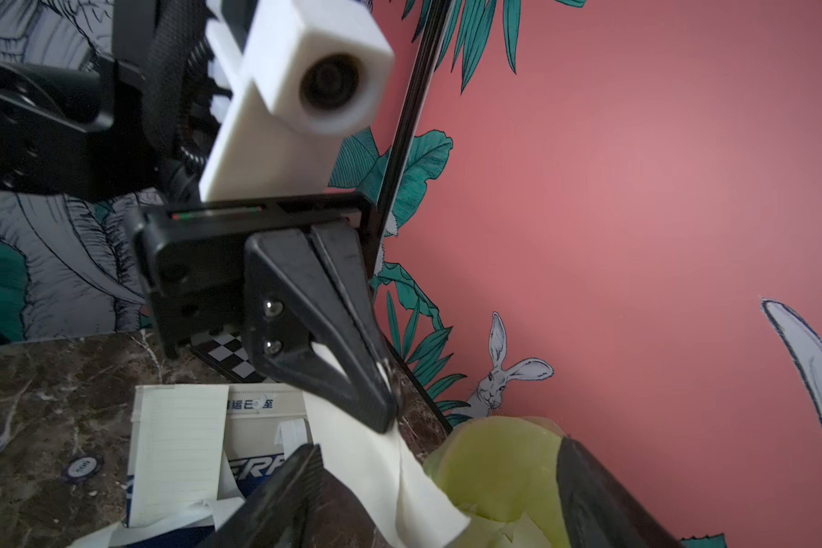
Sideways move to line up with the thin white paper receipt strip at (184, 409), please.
0.251 m to the left.
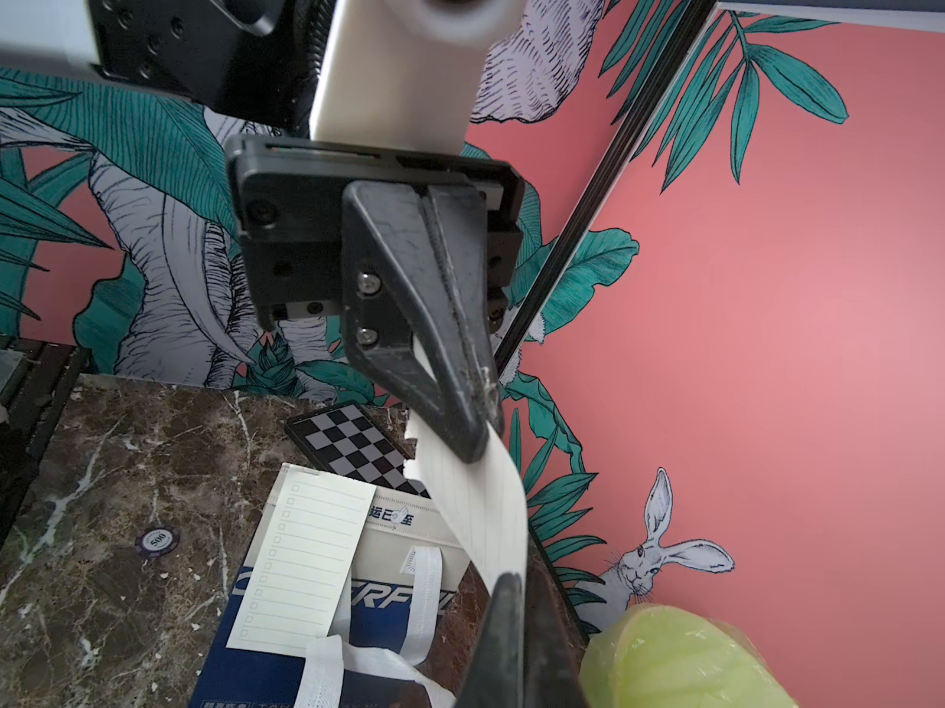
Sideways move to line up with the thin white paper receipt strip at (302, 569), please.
0.177 m to the left.
